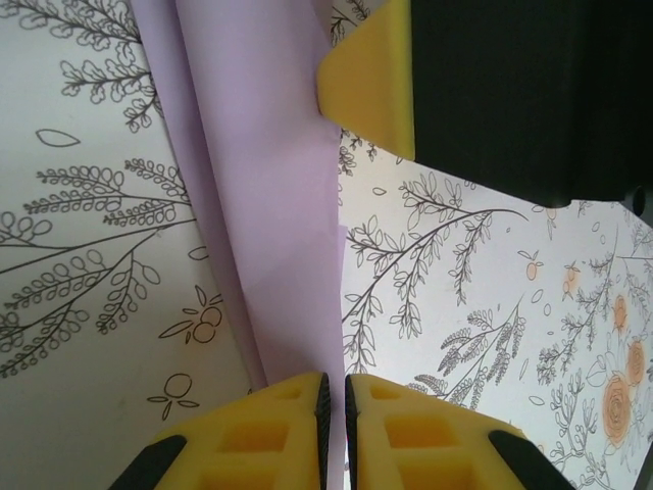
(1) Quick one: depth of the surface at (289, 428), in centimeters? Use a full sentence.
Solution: From where the picture was taken, the surface at (289, 428) is about 6.6 centimeters away.
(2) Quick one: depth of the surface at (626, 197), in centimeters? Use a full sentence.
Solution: From where the picture was taken, the surface at (626, 197) is about 8.4 centimeters away.
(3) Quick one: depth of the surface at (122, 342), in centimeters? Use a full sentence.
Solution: From where the picture was taken, the surface at (122, 342) is about 8.4 centimeters away.
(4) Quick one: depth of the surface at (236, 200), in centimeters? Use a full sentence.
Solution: From where the picture was taken, the surface at (236, 200) is about 9.7 centimeters away.
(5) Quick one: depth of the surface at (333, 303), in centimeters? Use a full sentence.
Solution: From where the picture was taken, the surface at (333, 303) is about 11.2 centimeters away.
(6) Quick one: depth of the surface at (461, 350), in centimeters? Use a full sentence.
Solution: From where the picture was taken, the surface at (461, 350) is about 14.9 centimeters away.
